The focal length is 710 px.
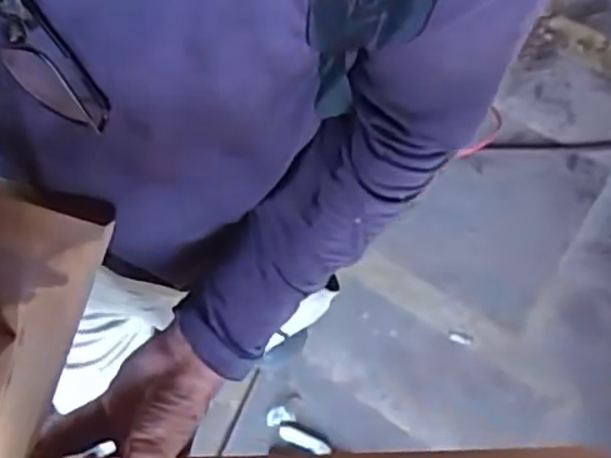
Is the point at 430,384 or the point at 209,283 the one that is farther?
the point at 430,384

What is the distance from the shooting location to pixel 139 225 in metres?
0.480

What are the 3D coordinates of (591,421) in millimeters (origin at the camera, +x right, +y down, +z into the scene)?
(521, 355, 1405)

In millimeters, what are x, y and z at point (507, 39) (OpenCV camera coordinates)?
(94, -90, 352)

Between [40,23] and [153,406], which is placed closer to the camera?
[40,23]

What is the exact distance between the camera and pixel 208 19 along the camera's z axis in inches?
10.76

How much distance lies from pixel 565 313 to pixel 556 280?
0.069m

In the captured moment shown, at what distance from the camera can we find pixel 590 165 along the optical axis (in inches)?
61.51

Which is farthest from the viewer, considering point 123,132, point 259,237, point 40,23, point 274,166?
point 259,237

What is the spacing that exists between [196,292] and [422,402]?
0.990 metres

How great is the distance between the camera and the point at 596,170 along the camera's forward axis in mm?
1561

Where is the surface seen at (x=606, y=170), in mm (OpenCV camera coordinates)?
(610, -121, 1557)

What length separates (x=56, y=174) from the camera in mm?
423

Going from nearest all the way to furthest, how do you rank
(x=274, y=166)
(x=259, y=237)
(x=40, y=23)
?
(x=40, y=23), (x=274, y=166), (x=259, y=237)

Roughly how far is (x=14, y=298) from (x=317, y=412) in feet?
3.329

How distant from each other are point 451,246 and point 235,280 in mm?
1081

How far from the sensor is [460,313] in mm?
1478

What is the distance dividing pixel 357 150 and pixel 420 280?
1.092 meters

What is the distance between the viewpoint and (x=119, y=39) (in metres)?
0.292

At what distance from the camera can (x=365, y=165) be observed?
437 millimetres

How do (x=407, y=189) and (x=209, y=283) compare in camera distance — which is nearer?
(x=407, y=189)

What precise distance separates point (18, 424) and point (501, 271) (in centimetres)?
117.6

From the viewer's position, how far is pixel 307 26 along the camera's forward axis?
0.961 ft
